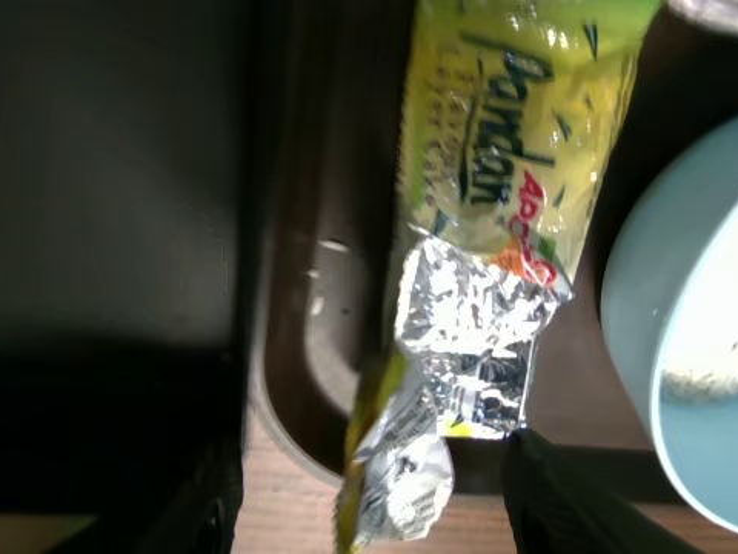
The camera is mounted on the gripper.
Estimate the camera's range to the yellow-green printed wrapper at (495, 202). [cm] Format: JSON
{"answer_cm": 12.1}
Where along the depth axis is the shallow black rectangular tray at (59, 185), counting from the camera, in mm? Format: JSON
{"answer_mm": 126}
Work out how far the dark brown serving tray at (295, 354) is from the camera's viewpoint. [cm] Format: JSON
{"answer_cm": 14.8}
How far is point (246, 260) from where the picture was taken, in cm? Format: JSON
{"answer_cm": 13.7}
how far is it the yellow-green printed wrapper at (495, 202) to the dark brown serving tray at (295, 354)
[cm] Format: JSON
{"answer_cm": 7.2}
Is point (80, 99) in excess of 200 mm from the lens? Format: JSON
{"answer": false}
